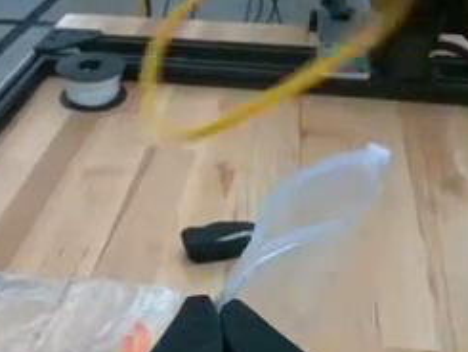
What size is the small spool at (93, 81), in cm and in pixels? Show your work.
Real size: about 5.2 cm
Edge pixels: (66, 84), (120, 80)
Size in the image = sqrt((120 - 66)^2 + (84 - 80)^2) = 54 px
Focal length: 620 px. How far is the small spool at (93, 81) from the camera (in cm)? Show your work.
Depth = focal length * real size / size in the image = 620 * 5.2 / 54 = 59.7 cm
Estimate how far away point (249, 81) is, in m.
0.63
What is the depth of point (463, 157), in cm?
52.3
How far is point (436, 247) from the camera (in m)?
0.43
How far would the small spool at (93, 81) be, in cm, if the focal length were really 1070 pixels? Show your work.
Depth = focal length * real size / size in the image = 1070 * 5.2 / 54 = 103.0 cm
